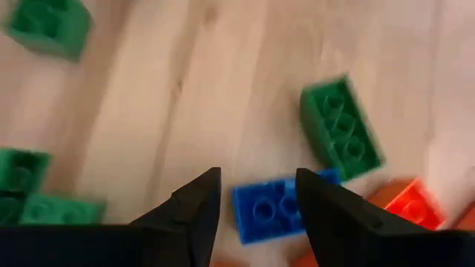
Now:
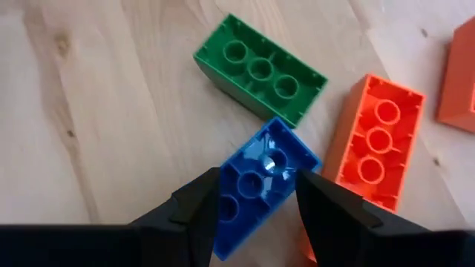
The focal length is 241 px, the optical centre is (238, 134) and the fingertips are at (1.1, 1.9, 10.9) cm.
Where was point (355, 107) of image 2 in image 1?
[391, 197]
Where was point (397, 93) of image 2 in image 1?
[426, 206]
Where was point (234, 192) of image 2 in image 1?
[277, 202]
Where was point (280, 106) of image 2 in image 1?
[343, 159]
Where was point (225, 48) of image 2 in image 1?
[328, 97]
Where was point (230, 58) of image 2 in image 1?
[326, 105]
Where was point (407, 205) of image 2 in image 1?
out of view
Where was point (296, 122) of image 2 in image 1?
[348, 178]
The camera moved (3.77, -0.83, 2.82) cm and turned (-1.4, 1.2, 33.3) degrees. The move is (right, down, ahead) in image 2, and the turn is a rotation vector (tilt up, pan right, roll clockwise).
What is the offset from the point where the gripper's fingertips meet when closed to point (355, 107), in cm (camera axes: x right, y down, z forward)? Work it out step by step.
In image 1: (391, 197)
Lens distortion: small
Without the rotation = (391, 197) rotated by (1.4, -1.2, -33.3) degrees = (392, 99)
Parallax in x = 392 − 355 = 37 px
Pixels from centre = 392 − 238 = 154 px
Depth = (focal length × move right − pixels from centre × move ahead) ÷ parallax = (241 × 3.77 − 154 × 2.82) ÷ 37 = (908.57 − 434.28) ÷ 37 = 474.29 ÷ 37 = 12.8 cm
Right of the camera = (x − centre x) × depth ÷ focal length = (355 − 238) × 12.8 ÷ 241 = 6.2 cm
Down from the camera = (y − centre y) × depth ÷ focal length = (107 − 134) × 12.8 ÷ 241 = -1.4 cm
From the fingertips = (right, down, depth) − fingertips = (6.2, -1.4, 12.8) − (1.1, 1.9, 10.9) = (5.1, -3.3, 1.9) cm
Between the fingers? no
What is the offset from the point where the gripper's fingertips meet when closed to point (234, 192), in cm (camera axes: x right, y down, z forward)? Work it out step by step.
In image 1: (277, 202)
Lens distortion: small
Without the rotation = (277, 202) rotated by (1.4, -1.2, -33.3) degrees = (301, 165)
Parallax in x = 301 − 234 = 67 px
Pixels from centre = 301 − 238 = 63 px
Depth = (focal length × move right − pixels from centre × move ahead) ÷ parallax = (241 × 3.77 − 63 × 2.82) ÷ 67 = (908.57 − 177.66) ÷ 67 = 730.91 ÷ 67 = 10.9 cm
Right of the camera = (x − centre x) × depth ÷ focal length = (234 − 238) × 10.9 ÷ 241 = -0.2 cm
Down from the camera = (y − centre y) × depth ÷ focal length = (192 − 134) × 10.9 ÷ 241 = 2.6 cm
From the fingertips = (right, down, depth) − fingertips = (-0.2, 2.6, 10.9) − (1.1, 1.9, 10.9) = (-1.3, 0.7, 0.0) cm
Between the fingers? yes
